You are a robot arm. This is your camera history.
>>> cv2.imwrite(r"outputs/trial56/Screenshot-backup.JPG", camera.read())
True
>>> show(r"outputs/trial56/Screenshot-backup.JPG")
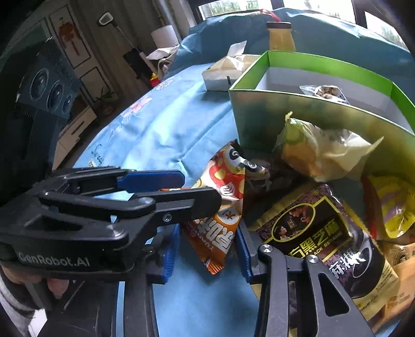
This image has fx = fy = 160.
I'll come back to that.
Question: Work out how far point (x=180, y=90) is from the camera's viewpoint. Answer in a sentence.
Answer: Its depth is about 33.8 centimetres.

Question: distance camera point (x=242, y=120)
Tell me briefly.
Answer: Approximately 14.5 centimetres.

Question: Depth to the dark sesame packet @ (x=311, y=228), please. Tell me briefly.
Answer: Approximately 7.8 centimetres.

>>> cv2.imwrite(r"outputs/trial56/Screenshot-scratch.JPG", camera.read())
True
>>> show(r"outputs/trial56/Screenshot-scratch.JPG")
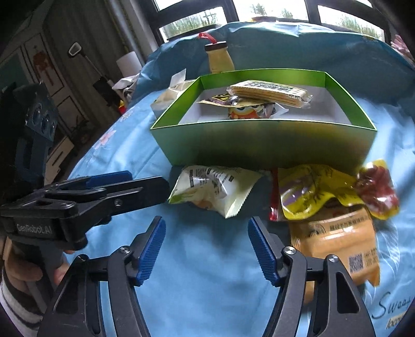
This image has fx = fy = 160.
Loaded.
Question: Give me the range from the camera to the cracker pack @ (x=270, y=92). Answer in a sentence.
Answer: I'd say 16.7 centimetres.

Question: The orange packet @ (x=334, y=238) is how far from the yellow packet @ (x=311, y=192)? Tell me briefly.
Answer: Approximately 4.8 centimetres.

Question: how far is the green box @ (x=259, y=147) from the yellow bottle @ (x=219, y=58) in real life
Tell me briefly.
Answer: Somewhere around 32.3 centimetres.

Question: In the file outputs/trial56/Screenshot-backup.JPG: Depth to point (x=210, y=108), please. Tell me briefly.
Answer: Roughly 24.9 centimetres from the viewpoint.

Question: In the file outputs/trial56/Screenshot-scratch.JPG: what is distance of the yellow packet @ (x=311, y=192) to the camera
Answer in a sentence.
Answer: Its depth is about 12.1 centimetres.

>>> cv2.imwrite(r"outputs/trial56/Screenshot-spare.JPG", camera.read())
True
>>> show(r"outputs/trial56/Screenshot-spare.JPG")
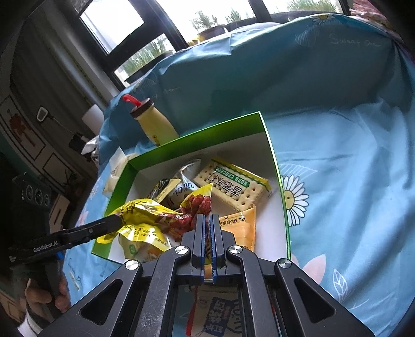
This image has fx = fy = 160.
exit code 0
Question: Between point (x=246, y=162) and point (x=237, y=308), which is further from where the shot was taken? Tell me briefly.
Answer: Point (x=246, y=162).

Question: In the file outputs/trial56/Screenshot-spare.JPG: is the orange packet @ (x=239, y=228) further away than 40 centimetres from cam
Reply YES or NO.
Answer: NO

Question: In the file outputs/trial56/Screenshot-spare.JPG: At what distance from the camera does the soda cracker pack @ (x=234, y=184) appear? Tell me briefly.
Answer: Depth: 21.1 centimetres.

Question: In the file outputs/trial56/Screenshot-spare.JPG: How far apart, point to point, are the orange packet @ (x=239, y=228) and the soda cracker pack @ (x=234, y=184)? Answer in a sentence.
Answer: That's roughly 7.1 centimetres.

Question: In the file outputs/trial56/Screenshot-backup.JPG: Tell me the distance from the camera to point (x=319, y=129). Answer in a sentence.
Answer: That's 9.1 centimetres.

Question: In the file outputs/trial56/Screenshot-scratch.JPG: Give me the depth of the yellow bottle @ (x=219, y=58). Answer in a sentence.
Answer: It's about 33.0 centimetres away.

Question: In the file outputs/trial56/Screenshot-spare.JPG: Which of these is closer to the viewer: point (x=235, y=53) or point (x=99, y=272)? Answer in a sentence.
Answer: Point (x=99, y=272) is nearer.

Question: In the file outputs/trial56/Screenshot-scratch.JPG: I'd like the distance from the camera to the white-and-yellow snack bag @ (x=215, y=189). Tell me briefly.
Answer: 15.1 centimetres or so.

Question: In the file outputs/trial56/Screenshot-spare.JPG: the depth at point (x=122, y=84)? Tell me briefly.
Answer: Depth: 108.4 centimetres.

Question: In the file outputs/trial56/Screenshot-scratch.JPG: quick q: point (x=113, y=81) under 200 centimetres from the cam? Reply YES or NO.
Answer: YES

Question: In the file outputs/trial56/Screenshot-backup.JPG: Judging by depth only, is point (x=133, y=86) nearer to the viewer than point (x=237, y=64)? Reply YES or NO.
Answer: NO

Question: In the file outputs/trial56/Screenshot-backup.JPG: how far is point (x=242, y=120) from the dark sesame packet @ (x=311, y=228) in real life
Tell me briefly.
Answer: Somewhere around 11.2 centimetres.

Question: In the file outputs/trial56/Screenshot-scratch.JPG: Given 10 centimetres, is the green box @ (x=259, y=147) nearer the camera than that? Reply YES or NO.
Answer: NO

